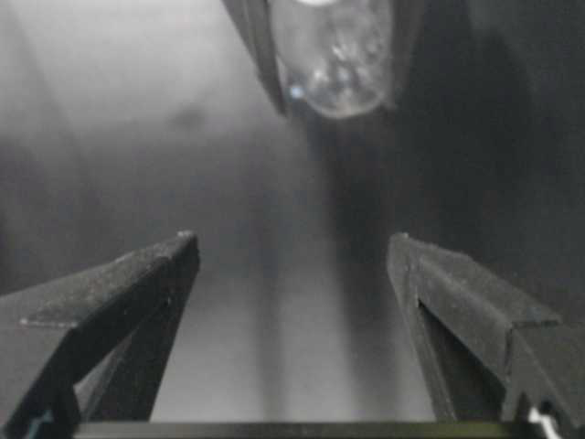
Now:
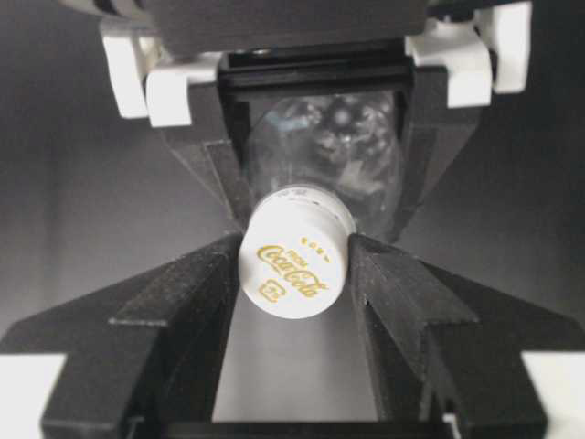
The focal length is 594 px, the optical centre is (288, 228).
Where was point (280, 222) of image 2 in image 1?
out of view
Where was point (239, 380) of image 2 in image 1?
[262, 334]
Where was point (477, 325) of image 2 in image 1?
on the gripper
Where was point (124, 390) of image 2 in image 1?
on the gripper
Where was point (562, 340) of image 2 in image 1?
on the gripper
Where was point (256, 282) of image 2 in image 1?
out of view
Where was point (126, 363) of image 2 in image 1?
on the gripper
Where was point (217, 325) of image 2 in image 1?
on the gripper
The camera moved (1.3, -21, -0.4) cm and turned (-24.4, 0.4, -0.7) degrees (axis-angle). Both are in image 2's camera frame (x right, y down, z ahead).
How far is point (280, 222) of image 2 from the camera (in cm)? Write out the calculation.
In image 1: out of view, so can't triangulate
Depth ≈ 15.5 cm
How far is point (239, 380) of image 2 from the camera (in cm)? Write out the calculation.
In image 1: (262, 334)
Lens distortion: small
Without the rotation = (262, 334) rotated by (24.4, -0.4, 0.7) degrees = (258, 76)
Disparity in y = 76 - 380 = -304 px
Pixels from centre = 76 - 228 = -152 px
Depth = (focal length · move down - pixels from centre · move ahead) / disparity = (594 · (-21) - (-152) · (-0.4)) / (-304) = (-12474 - 60.8) / (-304) = -12534.8 / (-304) = 41.2 cm
